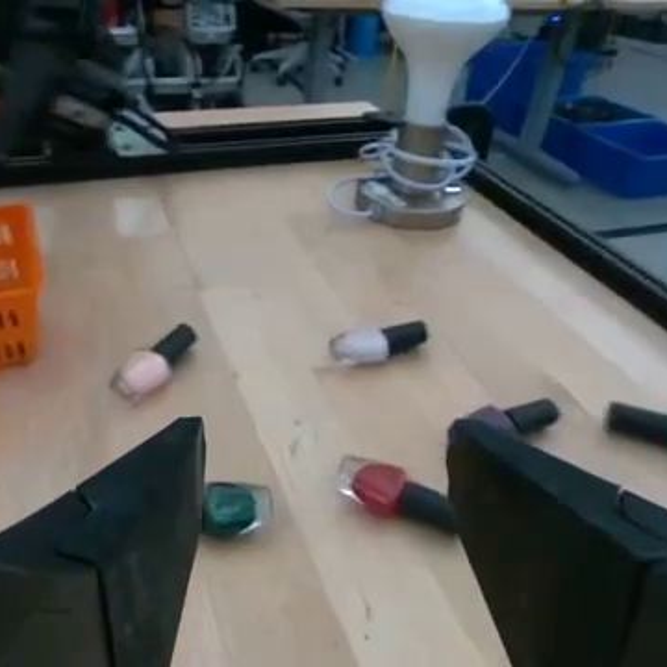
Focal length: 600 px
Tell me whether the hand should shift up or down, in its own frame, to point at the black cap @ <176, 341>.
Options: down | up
down
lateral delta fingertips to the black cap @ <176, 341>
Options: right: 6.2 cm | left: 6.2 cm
left: 6.2 cm
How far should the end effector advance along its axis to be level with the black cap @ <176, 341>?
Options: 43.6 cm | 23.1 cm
23.1 cm
